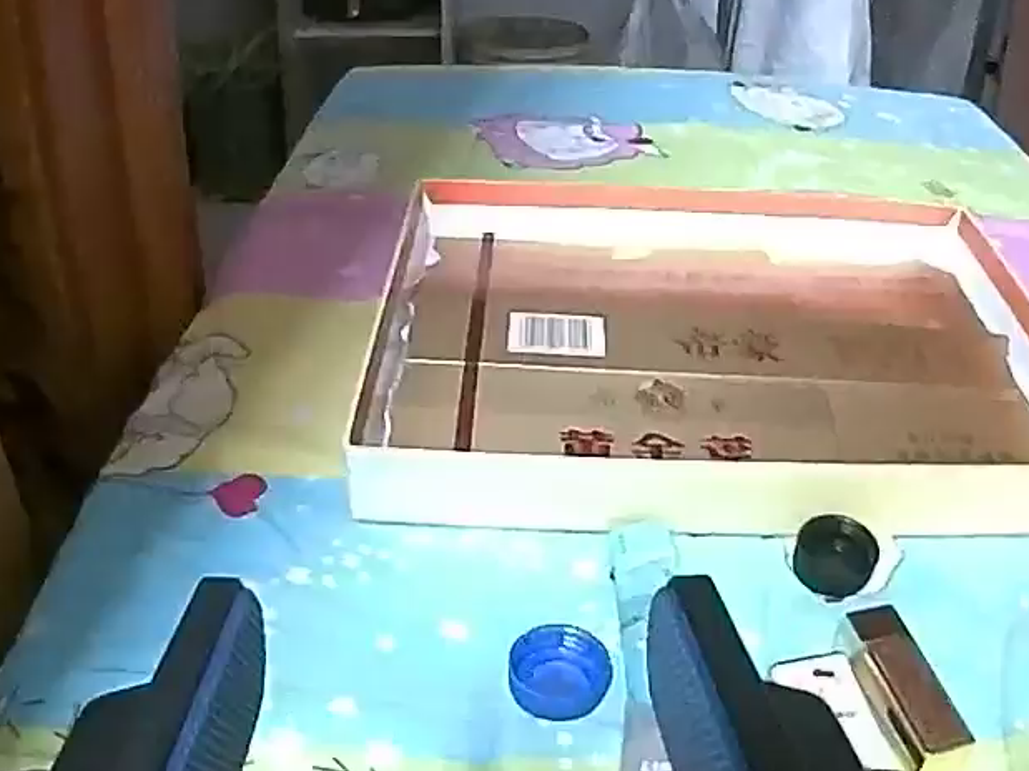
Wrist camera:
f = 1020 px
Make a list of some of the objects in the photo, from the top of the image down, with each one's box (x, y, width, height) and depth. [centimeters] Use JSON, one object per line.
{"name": "black round cap", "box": [791, 513, 90, 89], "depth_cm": 32.4}
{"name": "blue bottle cap", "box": [509, 625, 104, 96], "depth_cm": 29.1}

